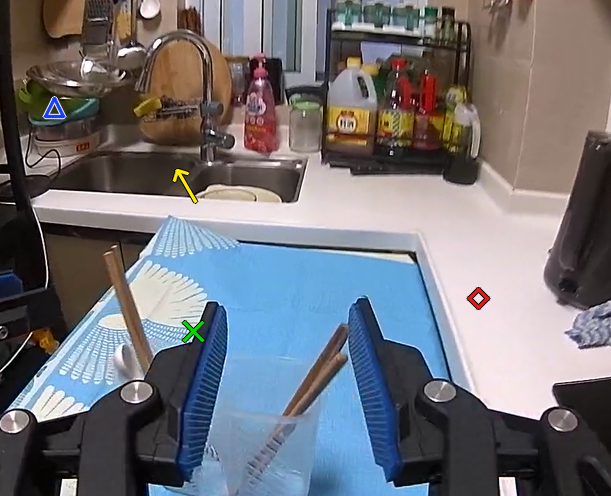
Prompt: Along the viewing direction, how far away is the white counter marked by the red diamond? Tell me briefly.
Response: It's about 22.0 inches away.

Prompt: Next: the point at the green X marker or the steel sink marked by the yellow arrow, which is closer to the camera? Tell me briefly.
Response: The point at the green X marker is closest.

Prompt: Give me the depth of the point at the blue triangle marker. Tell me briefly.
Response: It's about 40.0 inches away.

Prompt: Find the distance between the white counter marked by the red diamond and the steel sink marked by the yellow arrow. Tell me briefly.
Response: Around 34.3 inches.

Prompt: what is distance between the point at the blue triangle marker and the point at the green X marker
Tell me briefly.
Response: Approximately 35.8 inches.

